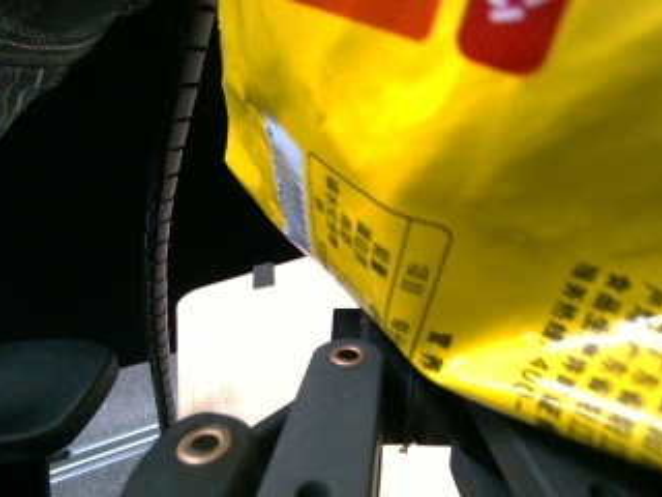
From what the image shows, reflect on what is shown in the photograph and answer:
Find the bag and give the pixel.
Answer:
(534, 208)

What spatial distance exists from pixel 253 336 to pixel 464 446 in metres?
0.315

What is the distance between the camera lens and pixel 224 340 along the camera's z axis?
37.5 centimetres

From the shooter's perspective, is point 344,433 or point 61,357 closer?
point 344,433

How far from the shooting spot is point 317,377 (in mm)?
72

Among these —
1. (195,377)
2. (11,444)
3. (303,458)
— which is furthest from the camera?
(195,377)

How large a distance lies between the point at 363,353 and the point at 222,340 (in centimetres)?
31.7

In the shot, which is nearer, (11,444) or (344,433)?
(344,433)

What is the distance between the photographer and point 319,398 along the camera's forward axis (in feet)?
0.219

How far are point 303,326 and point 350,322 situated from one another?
27.6 centimetres

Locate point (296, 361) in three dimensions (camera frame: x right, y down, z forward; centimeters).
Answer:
(-2.5, 8.4, 33.5)

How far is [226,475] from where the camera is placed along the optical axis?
0.054 metres

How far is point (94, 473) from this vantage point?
3.624 feet

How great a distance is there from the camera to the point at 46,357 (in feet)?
1.004

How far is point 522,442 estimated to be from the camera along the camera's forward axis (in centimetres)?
5.6

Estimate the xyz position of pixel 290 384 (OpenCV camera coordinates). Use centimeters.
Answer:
(-2.8, 9.4, 31.4)

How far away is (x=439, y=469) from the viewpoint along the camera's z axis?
0.772 ft

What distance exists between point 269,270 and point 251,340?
11.4 cm
